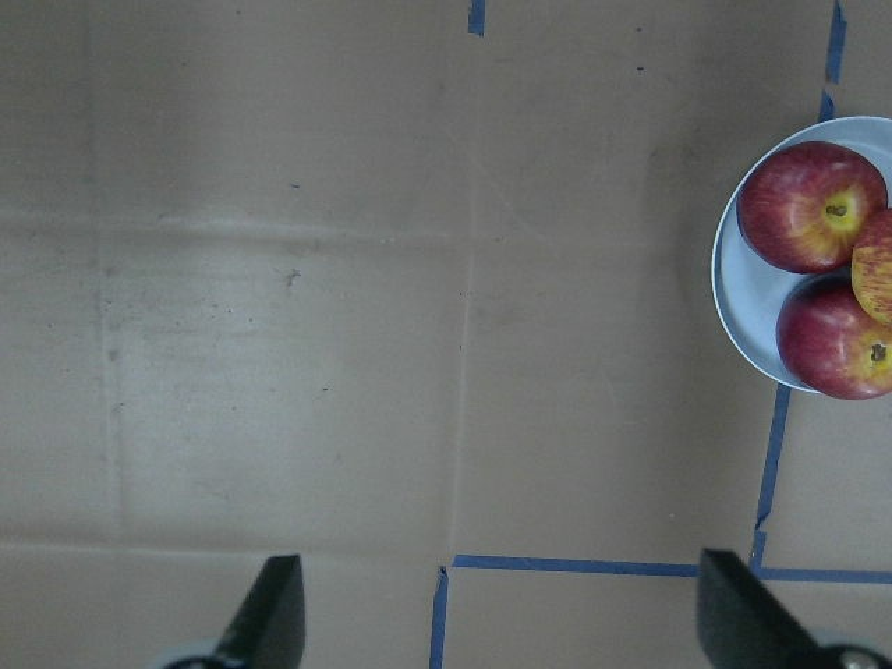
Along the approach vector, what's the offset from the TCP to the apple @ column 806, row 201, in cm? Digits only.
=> 22.2
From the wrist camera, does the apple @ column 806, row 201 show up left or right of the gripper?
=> right
